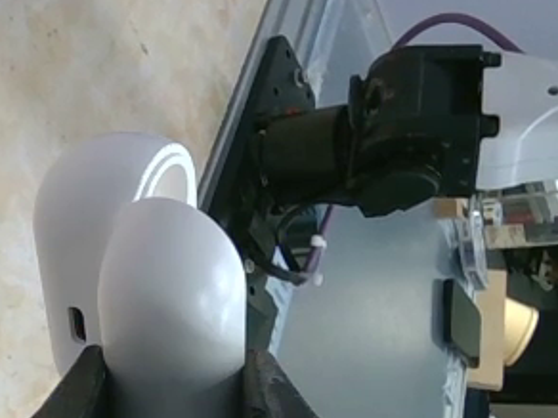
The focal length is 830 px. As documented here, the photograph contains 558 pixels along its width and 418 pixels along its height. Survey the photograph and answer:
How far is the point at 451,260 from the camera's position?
1006 millimetres

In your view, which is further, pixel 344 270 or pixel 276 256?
pixel 344 270

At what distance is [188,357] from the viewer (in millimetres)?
123

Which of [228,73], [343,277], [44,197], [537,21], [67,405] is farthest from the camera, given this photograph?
[537,21]

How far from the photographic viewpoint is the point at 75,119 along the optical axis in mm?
395

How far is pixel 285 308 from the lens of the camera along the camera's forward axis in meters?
0.583

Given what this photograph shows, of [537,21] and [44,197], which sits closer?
[44,197]

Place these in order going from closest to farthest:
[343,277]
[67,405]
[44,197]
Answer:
[67,405], [44,197], [343,277]

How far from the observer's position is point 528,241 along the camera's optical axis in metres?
1.123

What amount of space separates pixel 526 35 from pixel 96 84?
20.62 inches

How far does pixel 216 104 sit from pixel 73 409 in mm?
431

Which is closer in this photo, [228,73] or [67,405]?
[67,405]

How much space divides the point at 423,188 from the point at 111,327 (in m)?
0.377

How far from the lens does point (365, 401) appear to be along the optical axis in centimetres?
71.1

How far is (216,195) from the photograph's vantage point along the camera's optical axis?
507mm

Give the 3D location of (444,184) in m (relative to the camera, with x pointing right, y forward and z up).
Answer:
(0.093, 0.492, 0.013)

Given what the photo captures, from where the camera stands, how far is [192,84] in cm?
50.4

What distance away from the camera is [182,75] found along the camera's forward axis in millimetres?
492

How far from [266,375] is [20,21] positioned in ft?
0.934

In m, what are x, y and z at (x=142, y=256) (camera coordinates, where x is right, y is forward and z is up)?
(-0.020, 0.119, -0.007)

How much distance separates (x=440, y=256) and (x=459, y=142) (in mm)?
509

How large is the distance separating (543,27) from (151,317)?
0.756 meters

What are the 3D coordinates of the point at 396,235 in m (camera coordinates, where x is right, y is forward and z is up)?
(0.111, 0.823, -0.027)
